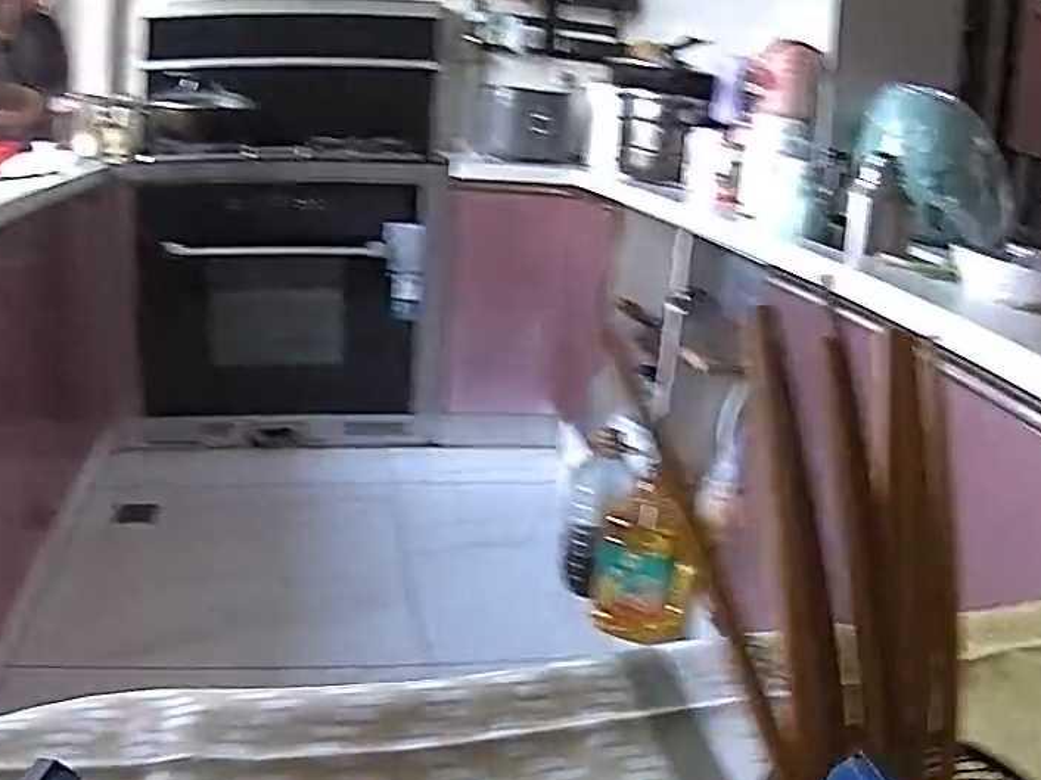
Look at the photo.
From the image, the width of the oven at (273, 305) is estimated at 70 centimetres.
